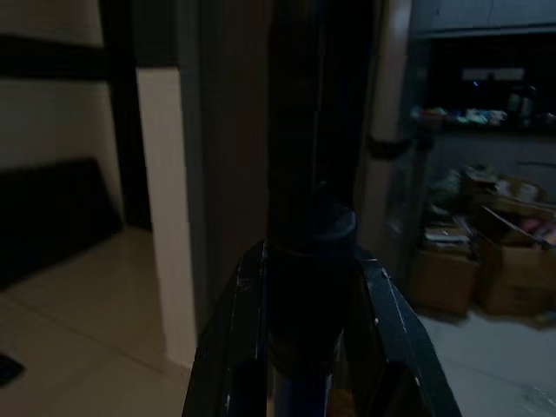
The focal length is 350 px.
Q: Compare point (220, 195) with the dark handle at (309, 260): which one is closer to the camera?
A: dark handle at (309, 260)
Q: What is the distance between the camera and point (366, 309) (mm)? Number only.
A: 75
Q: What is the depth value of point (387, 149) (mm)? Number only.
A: 748
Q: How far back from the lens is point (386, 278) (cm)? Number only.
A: 8.2
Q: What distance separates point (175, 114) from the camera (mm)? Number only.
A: 885
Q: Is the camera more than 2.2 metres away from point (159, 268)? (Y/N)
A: N.
